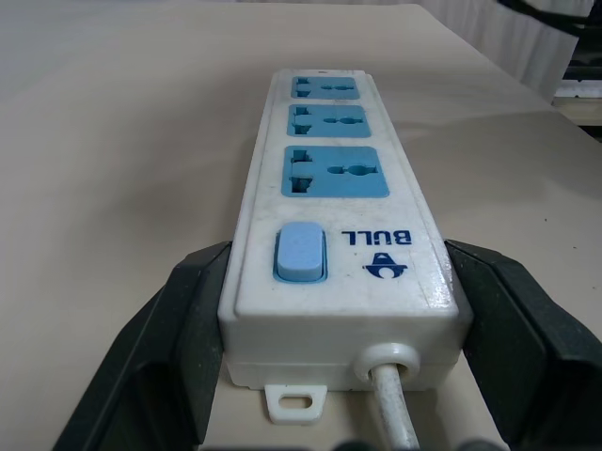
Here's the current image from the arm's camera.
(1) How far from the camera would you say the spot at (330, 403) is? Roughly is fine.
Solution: approx. 0.10 meters
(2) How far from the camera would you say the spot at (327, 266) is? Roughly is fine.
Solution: approx. 0.09 meters
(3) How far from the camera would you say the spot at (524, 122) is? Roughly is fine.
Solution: approx. 0.24 meters
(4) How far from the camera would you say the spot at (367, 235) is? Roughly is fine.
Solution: approx. 0.10 meters
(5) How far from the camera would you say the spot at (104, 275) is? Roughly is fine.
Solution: approx. 0.13 meters
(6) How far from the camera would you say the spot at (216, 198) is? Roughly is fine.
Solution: approx. 0.17 meters
